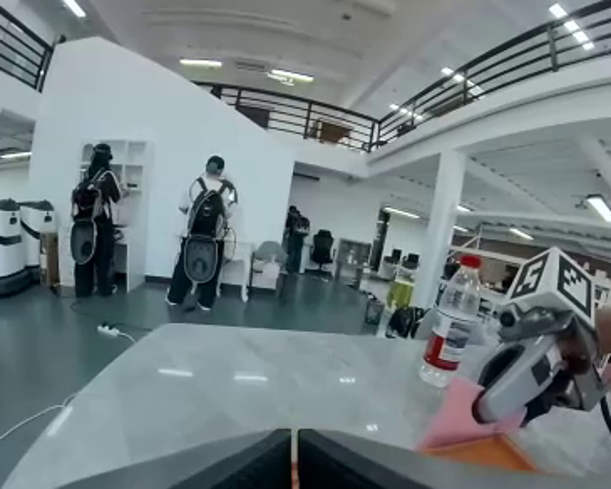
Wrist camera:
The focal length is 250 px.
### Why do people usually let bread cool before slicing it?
Cooling lets the crumb set, so the bread slices cleanly instead of turning gummy or tearing.

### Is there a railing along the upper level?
Yes, a dark railing runs along the upper level.

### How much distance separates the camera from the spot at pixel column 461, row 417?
about 0.16 metres

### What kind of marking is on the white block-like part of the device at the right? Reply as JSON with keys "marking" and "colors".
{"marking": "square fiducial-style tag", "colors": ["black", "white"]}

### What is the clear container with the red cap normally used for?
It's a bottle normally used for holding drinking water or another drink.

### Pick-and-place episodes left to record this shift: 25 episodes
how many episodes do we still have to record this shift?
25 episodes

